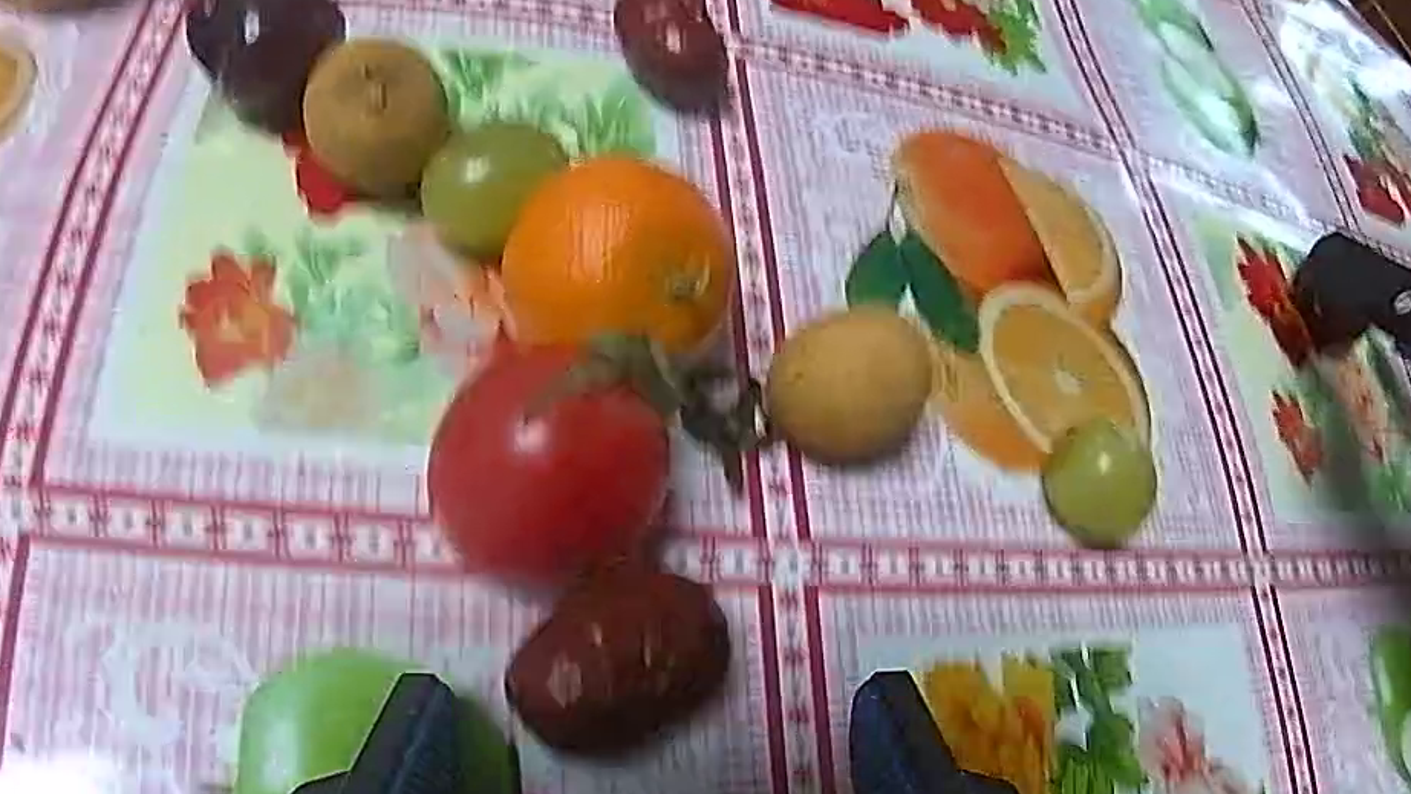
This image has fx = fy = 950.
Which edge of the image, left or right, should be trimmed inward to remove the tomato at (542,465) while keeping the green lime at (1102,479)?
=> left
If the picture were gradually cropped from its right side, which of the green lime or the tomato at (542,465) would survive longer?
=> the tomato
